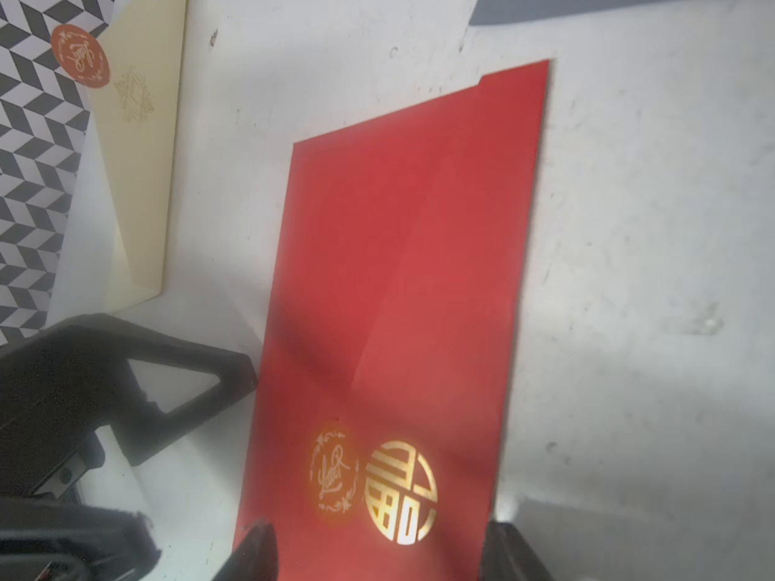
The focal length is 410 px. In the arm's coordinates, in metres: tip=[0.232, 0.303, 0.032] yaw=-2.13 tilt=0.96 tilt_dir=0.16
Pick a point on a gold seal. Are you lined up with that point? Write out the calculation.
Gold seal: at (396, 463)
Spot straight below the gripper: (416, 520)
Error right in the picture ≈ -0.006 m
Error up in the picture ≈ 0.014 m
Picture right, in the arm's axes = (cos(yaw), sin(yaw)) = (cos(-2.13), sin(-2.13)) = (-0.531, -0.848)
Picture up, in the arm's axes = (-sin(yaw), cos(yaw)) = (0.848, -0.531)
Move = error right × picture right + error up × picture up = -0.006 × (-0.531, -0.848) + 0.014 × (0.848, -0.531) = (0.015, -0.002) m
Goal = tip + move = (0.232, 0.303) + (0.015, -0.002) = (0.247, 0.301) m
Length of the move = √(0.015² + (-0.002)²) = 0.015 m
Lined up (within 0.02 m)? 0.015 < 0.02, so yes
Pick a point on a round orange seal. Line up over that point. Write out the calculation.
Round orange seal: at (80, 53)
Spot straight below the gripper: (416, 520)
Error right in the picture ≈ -0.171 m
Error up in the picture ≈ 0.200 m
Picture right, in the arm's axes = (cos(yaw), sin(yaw)) = (cos(-2.13), sin(-2.13)) = (-0.531, -0.848)
Picture up, in the arm's axes = (-sin(yaw), cos(yaw)) = (0.848, -0.531)
Move = error right × picture right + error up × picture up = -0.171 × (-0.531, -0.848) + 0.200 × (0.848, -0.531) = (0.260, 0.039) m
Goal = tip + move = (0.232, 0.303) + (0.260, 0.039) = (0.492, 0.342) m
Length of the move = √(0.260² + 0.039²) = 0.263 m
Lined up already (within 0.02 m)? 0.263 ≥ 0.02, so no
